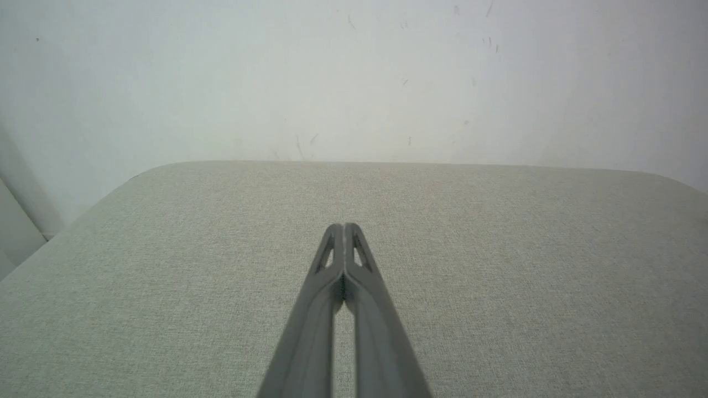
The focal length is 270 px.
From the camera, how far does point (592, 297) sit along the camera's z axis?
23.4 centimetres

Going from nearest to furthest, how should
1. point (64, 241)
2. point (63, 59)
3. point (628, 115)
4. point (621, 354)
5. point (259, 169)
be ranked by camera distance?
point (621, 354) → point (64, 241) → point (259, 169) → point (63, 59) → point (628, 115)

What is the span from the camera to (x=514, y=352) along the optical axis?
199 millimetres

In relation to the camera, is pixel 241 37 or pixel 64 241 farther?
pixel 241 37

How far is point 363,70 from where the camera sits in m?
0.56

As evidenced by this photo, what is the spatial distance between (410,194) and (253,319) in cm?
24.6

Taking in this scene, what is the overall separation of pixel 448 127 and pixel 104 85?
2.519 ft

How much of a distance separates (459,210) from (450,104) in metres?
0.35

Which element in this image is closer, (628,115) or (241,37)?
(241,37)

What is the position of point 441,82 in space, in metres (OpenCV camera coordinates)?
(0.193, -0.237, 0.575)

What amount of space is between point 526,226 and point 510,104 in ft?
1.33

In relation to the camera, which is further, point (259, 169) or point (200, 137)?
point (200, 137)

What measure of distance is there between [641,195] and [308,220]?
503 millimetres

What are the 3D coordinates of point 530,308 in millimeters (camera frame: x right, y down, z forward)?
(152, 98, 225)

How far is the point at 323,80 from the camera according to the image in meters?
0.57

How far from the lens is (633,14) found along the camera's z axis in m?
0.50

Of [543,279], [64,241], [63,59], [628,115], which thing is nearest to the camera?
[543,279]

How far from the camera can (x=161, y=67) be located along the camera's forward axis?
551 millimetres

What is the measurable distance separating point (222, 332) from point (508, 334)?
226 mm

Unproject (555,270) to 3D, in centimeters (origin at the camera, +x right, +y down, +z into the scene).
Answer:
(19.8, 7.5, 25.8)

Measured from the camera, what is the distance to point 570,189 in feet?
1.31

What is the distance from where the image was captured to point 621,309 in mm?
224

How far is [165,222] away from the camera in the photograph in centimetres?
33.4
